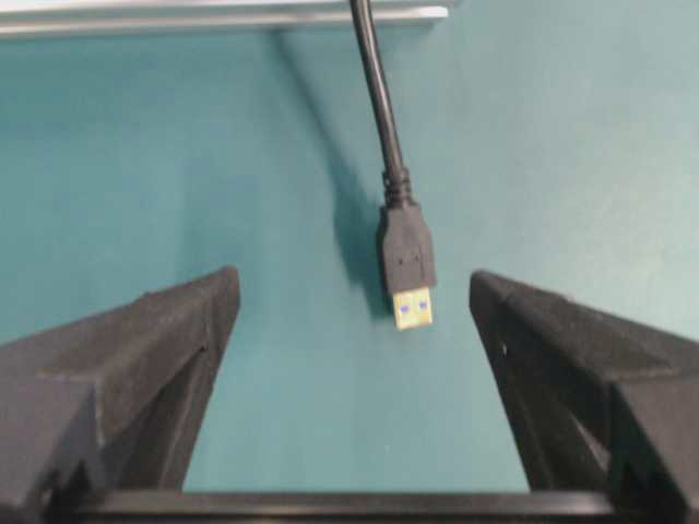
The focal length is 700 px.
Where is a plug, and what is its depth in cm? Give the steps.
Location: (404, 234)
Edge pixels: (382, 268), (432, 261)
Span in pixels = √((432 − 382)² + (268 − 261)²) = 50 px
Physical span ≈ 1.6 cm
Distance = focal length × physical span / span in pixels = 700 × 1.6 / 50 = 22.4 cm
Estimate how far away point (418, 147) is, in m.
0.229
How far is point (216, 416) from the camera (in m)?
0.219
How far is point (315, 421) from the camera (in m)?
0.225
